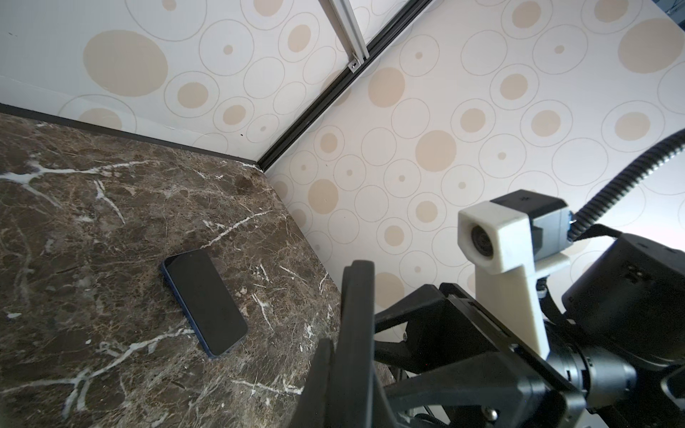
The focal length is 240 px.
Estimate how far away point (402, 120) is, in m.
0.682
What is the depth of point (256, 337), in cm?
38.4
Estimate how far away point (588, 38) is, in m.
0.544
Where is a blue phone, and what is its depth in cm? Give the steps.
Location: (196, 283)
Opposite edges: (180, 253), (231, 348)
Apparent size = sqrt((231 - 180)**2 + (348 - 253)**2) = 108 px
Physical size ~ 14.7 cm
Depth = focal length * physical size / apparent size = 240 * 14.7 / 108 = 32.7 cm
